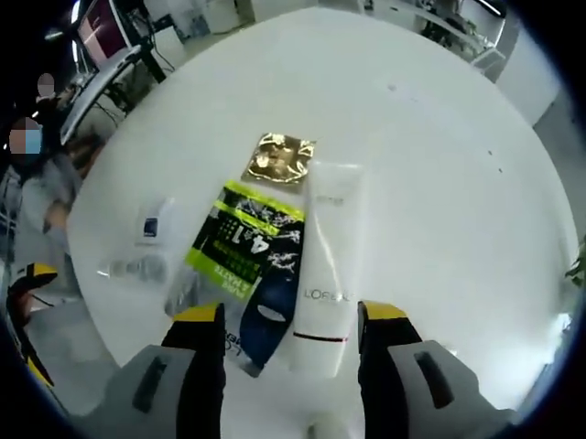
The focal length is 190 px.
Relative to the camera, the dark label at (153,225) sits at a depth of 19.1 centimetres.
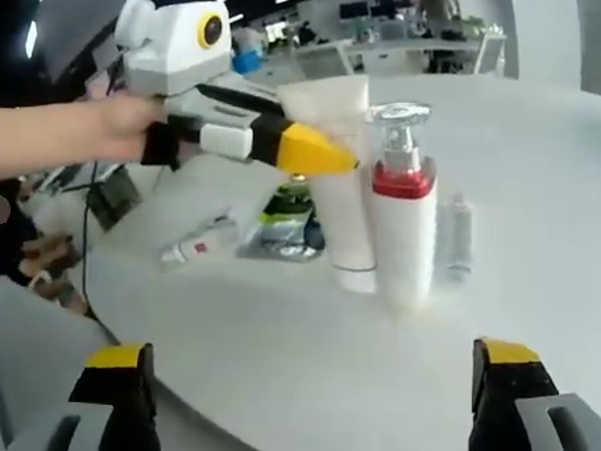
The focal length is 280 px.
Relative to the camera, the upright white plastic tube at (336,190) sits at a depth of 19.0 centimetres.
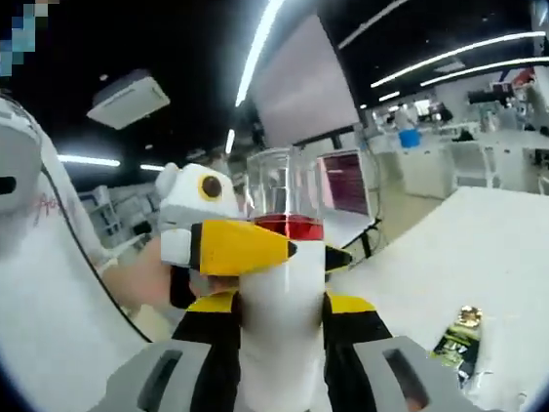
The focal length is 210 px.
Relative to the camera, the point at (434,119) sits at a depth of 388.7 centimetres.
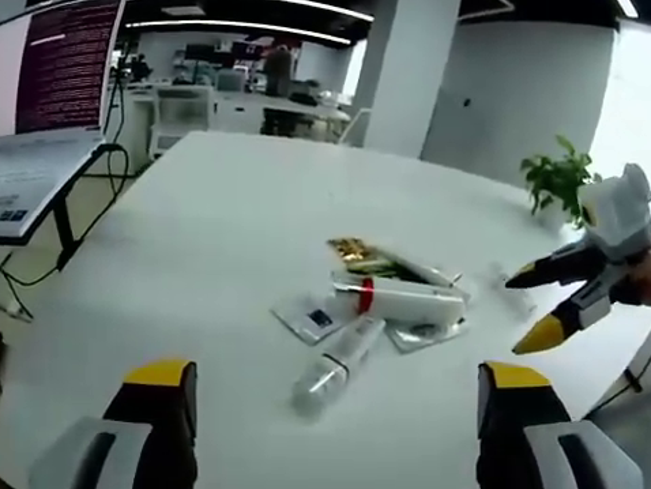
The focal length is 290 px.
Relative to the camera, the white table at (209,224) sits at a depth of 44.5 centimetres.
